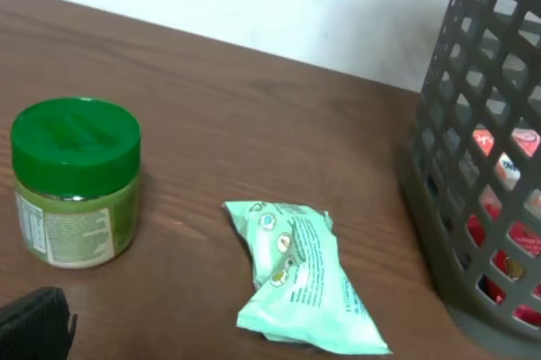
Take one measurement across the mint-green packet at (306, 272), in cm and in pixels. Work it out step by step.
Physical size ≈ 8.7 cm
Edge pixels: (299, 204), (314, 347)
Apparent size = √((314 - 299)² + (347 - 204)²) = 144 px
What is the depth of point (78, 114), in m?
0.256
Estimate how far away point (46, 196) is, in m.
0.231
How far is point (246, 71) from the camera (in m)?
0.544
